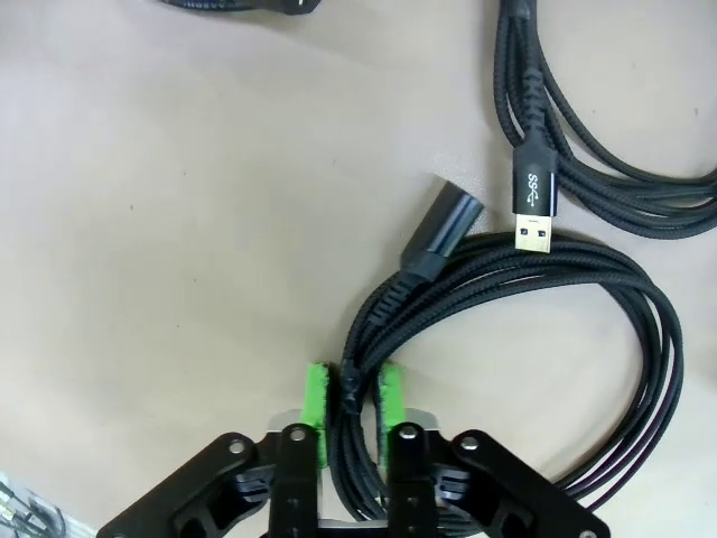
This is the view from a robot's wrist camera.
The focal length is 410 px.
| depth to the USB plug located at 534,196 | 11.4 centimeters |
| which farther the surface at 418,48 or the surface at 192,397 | the surface at 192,397 |
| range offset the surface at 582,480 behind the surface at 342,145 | 5.7 centimeters |
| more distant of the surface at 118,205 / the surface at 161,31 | the surface at 118,205 |
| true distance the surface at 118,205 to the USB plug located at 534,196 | 14.5 centimeters |
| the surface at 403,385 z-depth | 16.1 centimeters |
